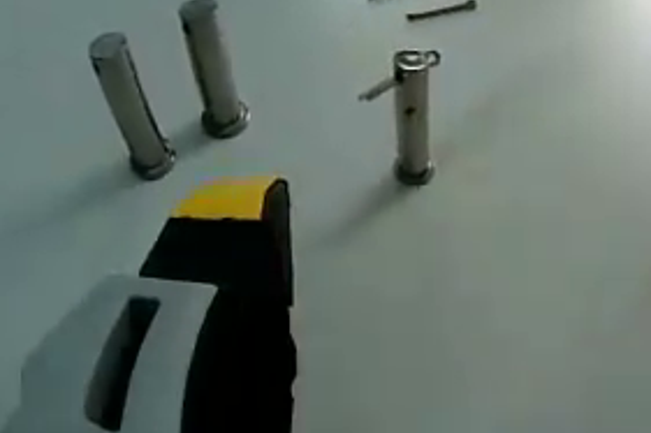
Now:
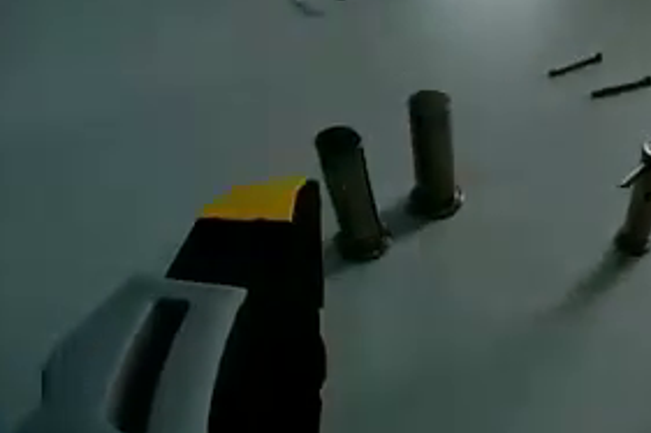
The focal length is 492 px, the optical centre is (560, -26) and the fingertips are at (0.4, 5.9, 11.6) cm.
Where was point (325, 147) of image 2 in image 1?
[97, 53]
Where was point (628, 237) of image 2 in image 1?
[404, 160]
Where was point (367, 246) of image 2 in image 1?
[147, 164]
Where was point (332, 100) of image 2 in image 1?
[143, 21]
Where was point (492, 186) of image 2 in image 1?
[282, 106]
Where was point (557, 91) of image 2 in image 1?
[374, 14]
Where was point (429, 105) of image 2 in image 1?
[196, 11]
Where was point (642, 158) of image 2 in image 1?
[394, 70]
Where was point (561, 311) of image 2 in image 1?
[327, 235]
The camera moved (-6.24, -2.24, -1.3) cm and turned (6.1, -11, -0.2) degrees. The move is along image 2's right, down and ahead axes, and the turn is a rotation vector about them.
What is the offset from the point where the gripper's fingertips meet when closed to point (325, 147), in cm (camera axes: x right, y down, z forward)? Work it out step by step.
In image 1: (97, 53)
Lens distortion: too large to triangulate
Estimated depth ≈ 16.8 cm
Right of the camera ≈ -9.2 cm
Down from the camera ≈ 6.8 cm
Offset = (right, down, depth) - fingertips = (-9.2, 6.8, 16.8) - (0.4, 5.9, 11.6) = (-9.6, 0.9, 5.2) cm
If I closed now, would that point be between the fingertips? no
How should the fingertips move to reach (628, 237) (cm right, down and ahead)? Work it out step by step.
In image 1: (404, 160)
Lens distortion: too large to triangulate
Estimated depth ≈ 20.7 cm
Right of the camera ≈ 3.3 cm
Down from the camera ≈ 12.4 cm
Offset = (right, down, depth) - fingertips = (3.3, 12.4, 20.7) - (0.4, 5.9, 11.6) = (2.9, 6.5, 9.1) cm
If I closed now, would that point be between the fingertips? no
